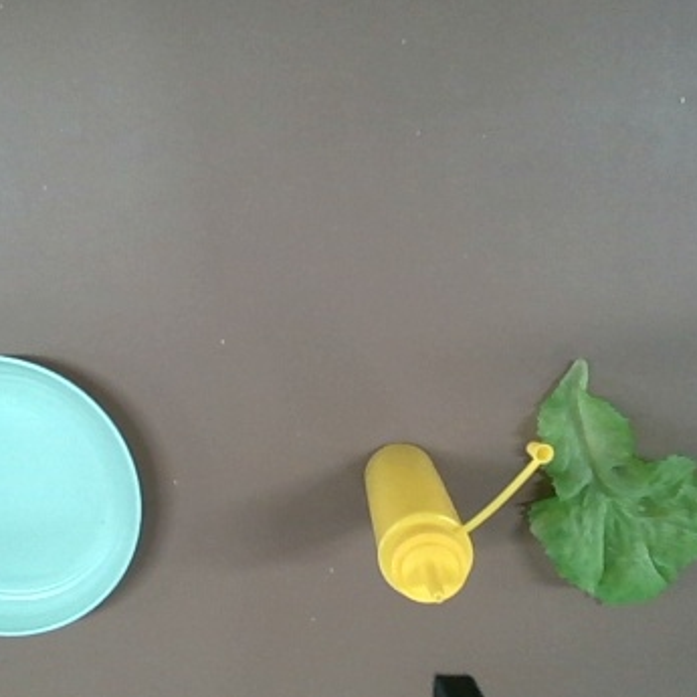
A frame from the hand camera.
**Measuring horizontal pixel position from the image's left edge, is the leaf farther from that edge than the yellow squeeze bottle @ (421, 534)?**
yes

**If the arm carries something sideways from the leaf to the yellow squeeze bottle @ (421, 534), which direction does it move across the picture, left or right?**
left

